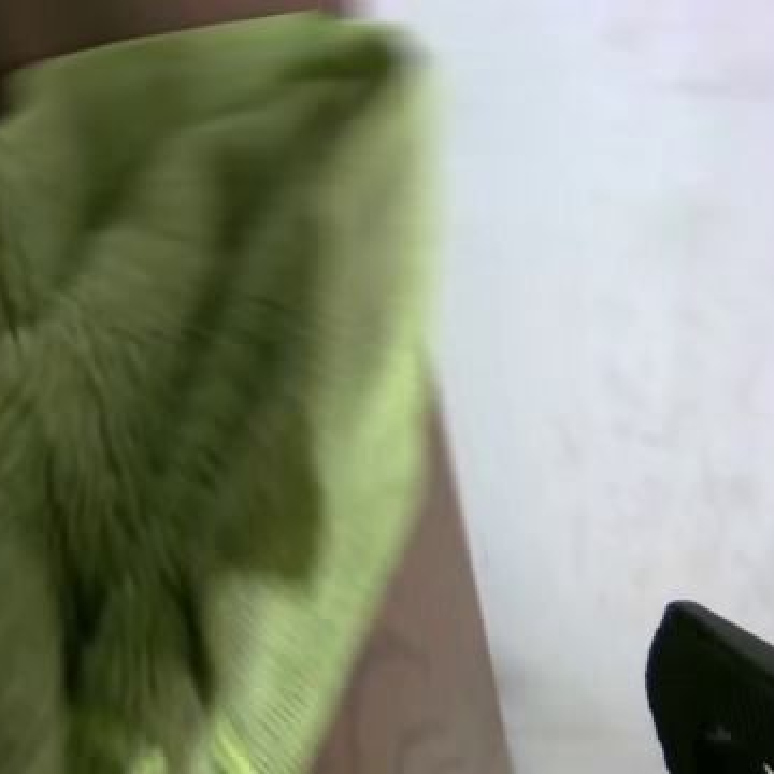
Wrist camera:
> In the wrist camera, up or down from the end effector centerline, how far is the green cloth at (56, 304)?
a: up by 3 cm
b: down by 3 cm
a: up by 3 cm
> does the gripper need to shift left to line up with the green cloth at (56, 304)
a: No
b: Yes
b: Yes
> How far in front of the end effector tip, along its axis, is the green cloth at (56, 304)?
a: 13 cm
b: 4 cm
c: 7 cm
b: 4 cm
